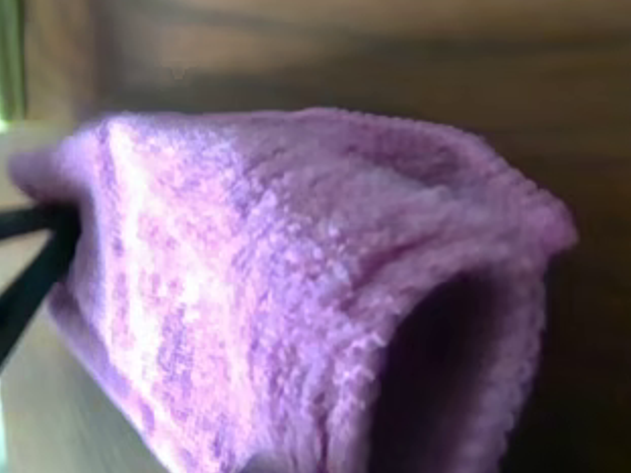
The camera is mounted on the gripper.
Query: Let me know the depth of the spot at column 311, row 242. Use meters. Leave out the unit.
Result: 0.085
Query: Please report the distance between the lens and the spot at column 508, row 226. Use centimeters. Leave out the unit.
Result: 7.8
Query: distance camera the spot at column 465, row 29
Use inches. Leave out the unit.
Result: 3.7
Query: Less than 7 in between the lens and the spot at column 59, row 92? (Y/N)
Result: N
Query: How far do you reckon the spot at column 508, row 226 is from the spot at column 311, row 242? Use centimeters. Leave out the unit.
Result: 2.5
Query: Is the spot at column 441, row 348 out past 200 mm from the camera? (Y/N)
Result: N
